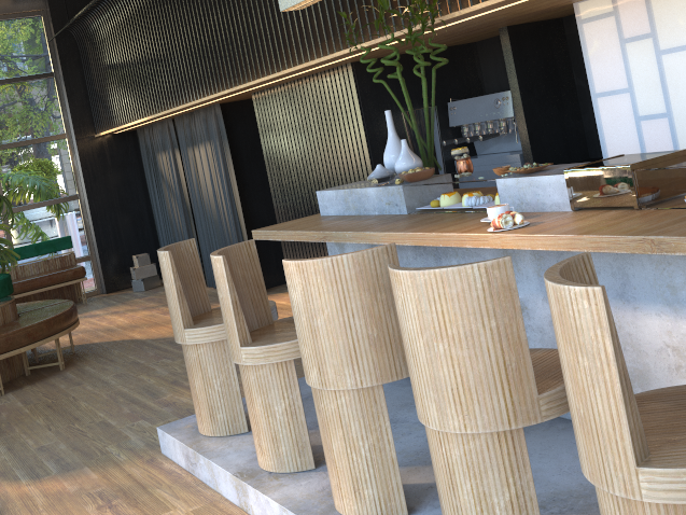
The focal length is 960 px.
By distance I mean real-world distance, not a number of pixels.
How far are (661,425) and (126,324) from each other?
8.14 metres

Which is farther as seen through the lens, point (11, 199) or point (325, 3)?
point (11, 199)

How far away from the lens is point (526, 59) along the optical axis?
6.72 meters

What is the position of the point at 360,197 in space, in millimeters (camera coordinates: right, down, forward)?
(96, -334, 5348)

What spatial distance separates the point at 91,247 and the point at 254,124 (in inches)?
144

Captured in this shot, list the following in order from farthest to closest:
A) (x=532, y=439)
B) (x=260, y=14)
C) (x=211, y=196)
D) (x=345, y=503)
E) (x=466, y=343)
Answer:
1. (x=211, y=196)
2. (x=260, y=14)
3. (x=532, y=439)
4. (x=345, y=503)
5. (x=466, y=343)

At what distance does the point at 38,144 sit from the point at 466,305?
10.7 m

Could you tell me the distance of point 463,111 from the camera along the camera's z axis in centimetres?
738

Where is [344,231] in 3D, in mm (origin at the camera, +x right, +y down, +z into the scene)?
(6, -133, 4768)

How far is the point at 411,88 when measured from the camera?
24.8 feet

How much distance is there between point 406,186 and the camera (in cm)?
489

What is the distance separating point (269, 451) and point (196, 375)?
33.6 inches

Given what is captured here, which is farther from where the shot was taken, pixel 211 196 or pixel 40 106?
pixel 40 106

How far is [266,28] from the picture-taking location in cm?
736

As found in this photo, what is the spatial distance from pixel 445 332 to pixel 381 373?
2.46 feet

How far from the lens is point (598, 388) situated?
7.14 feet

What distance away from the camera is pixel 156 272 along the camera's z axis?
12261 millimetres

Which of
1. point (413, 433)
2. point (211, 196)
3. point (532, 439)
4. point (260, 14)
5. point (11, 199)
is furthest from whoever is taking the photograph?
point (11, 199)

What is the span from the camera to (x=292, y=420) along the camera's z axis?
4.23m

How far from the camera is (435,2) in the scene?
512 cm

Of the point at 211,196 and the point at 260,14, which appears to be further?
the point at 211,196

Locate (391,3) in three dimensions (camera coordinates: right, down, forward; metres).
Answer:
(0.29, -1.54, 5.67)

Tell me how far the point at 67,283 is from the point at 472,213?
8582 mm
